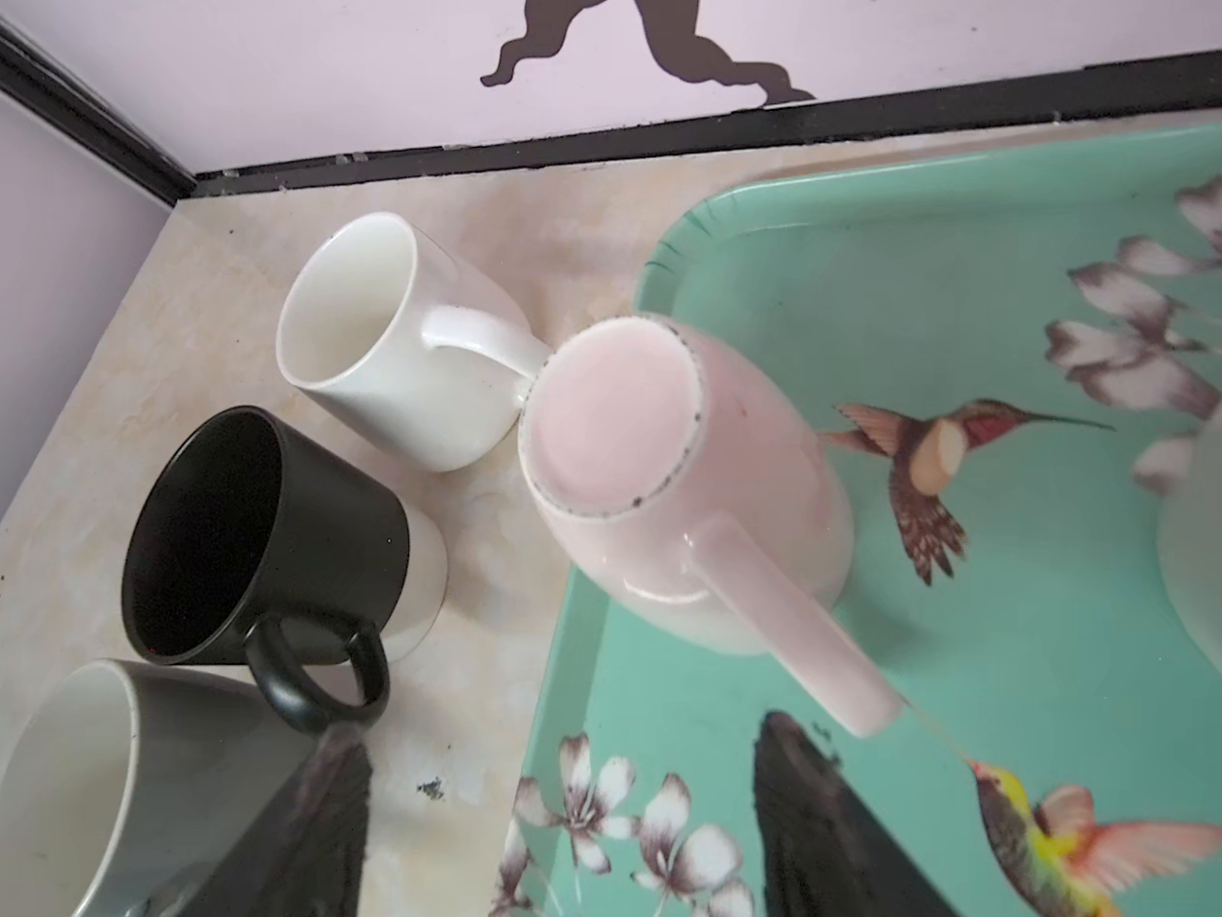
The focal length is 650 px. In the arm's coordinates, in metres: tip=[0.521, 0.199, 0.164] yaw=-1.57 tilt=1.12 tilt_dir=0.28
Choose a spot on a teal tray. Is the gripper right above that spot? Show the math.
Teal tray: pixel (890, 284)
Spot straight below the gripper: (778, 792)
Error right in the picture ≈ 0.072 m
Error up in the picture ≈ 0.151 m
Picture right, in the arm's axes = (cos(yaw), sin(yaw)) = (cos(-1.57), sin(-1.57)) = (0.001, -1.000)
Picture up, in the arm's axes = (-sin(yaw), cos(yaw)) = (1.000, 0.001)
Move = error right × picture right + error up × picture up = 0.072 × (0.001, -1.000) + 0.151 × (1.000, 0.001) = (0.151, -0.072) m
Target = tip + move = (0.521, 0.199) + (0.151, -0.072) = (0.672, 0.127) m
Distance to move = √(0.151² + (-0.072)²) = 0.167 m
Lined up (within 0.02 m)? 0.167 ≥ 0.02, so no
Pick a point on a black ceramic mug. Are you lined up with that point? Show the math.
Black ceramic mug: pixel (287, 568)
Spot straight below the gripper: (778, 792)
Error right in the picture ≈ -0.132 m
Error up in the picture ≈ 0.062 m
Picture right, in the arm's axes = (cos(yaw), sin(yaw)) = (cos(-1.57), sin(-1.57)) = (0.001, -1.000)
Picture up, in the arm's axes = (-sin(yaw), cos(yaw)) = (1.000, 0.001)
Move = error right × picture right + error up × picture up = -0.132 × (0.001, -1.000) + 0.062 × (1.000, 0.001) = (0.062, 0.132) m
Target = tip + move = (0.521, 0.199) + (0.062, 0.132) = (0.583, 0.331) m
Distance to move = √(0.062² + 0.132²) = 0.146 m
Lined up (within 0.02 m)? 0.146 ≥ 0.02, so no
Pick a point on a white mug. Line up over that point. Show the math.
White mug: pixel (410, 345)
Spot straight below the gripper: (778, 792)
Error right in the picture ≈ -0.097 m
Error up in the picture ≈ 0.140 m
Picture right, in the arm's axes = (cos(yaw), sin(yaw)) = (cos(-1.57), sin(-1.57)) = (0.001, -1.000)
Picture up, in the arm's axes = (-sin(yaw), cos(yaw)) = (1.000, 0.001)
Move = error right × picture right + error up × picture up = -0.097 × (0.001, -1.000) + 0.140 × (1.000, 0.001) = (0.140, 0.097) m
Target = tip + move = (0.521, 0.199) + (0.140, 0.097) = (0.661, 0.296) m
Distance to move = √(0.140² + 0.097²) = 0.170 m
Lined up to begin with (within 0.02 m)? 0.170 ≥ 0.02, so no
